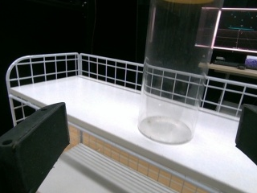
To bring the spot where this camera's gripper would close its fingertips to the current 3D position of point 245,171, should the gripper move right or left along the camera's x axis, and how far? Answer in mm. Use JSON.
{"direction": "right", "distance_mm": 89}

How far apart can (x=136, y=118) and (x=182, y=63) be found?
3.99 inches

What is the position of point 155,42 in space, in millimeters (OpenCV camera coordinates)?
(25, -49, 160)

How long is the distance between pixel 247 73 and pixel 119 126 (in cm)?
132.2

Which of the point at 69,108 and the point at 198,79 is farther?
the point at 69,108

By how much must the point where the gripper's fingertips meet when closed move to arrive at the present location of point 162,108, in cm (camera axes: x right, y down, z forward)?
(2.0, 0.5, 5.9)

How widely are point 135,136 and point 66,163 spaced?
0.289 meters

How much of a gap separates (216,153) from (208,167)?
0.027 m

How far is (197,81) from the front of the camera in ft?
0.522

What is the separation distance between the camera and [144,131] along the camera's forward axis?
0.187m

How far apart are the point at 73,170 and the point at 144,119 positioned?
27.8 centimetres

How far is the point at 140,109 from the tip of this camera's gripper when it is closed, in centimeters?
8.3

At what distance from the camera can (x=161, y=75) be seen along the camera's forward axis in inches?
6.44

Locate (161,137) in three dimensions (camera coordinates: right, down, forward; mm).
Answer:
(33, 41, 177)

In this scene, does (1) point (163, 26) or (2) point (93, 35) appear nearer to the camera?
(1) point (163, 26)

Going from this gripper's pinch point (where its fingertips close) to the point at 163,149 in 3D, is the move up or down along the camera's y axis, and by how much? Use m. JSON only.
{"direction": "down", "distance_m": 0.045}

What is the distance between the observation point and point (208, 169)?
14.9cm

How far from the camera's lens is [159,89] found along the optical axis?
16.8cm

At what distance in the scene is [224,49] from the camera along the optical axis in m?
1.588

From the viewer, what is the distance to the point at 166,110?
6.69 inches

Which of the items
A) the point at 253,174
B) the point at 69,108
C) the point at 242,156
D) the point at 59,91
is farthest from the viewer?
the point at 59,91

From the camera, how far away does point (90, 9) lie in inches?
51.85

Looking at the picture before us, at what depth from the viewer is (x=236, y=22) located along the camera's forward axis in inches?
58.78

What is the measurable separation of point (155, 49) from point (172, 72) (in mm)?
27

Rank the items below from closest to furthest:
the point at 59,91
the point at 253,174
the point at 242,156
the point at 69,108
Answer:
the point at 253,174 < the point at 242,156 < the point at 69,108 < the point at 59,91

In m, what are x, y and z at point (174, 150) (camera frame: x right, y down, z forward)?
(0.045, 0.053, 0.169)

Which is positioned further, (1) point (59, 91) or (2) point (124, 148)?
(1) point (59, 91)
